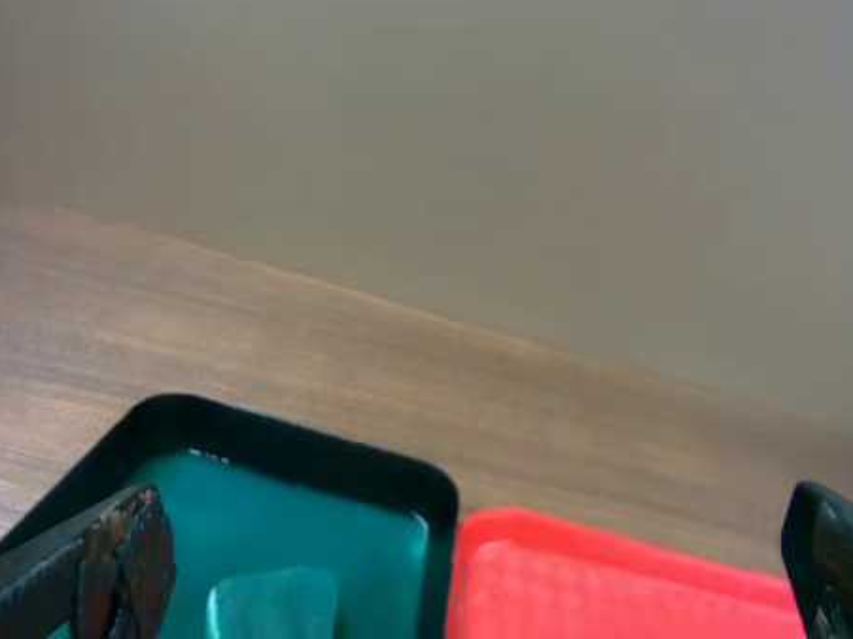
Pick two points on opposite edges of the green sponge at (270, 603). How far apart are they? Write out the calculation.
True size ≈ 5.3 cm
Edges: (208, 603), (335, 603)
Size in the image = 335 − 208 = 127 px
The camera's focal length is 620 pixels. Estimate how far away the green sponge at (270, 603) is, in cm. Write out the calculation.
Depth = focal length × true size ÷ size in the image = 620 × 5.3 ÷ 127 = 25.9 cm
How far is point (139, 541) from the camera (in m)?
0.09
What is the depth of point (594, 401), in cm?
57.8
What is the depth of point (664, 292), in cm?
62.8
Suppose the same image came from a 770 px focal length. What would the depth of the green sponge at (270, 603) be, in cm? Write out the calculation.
Depth = focal length × true size ÷ size in the image = 770 × 5.3 ÷ 127 = 32.1 cm
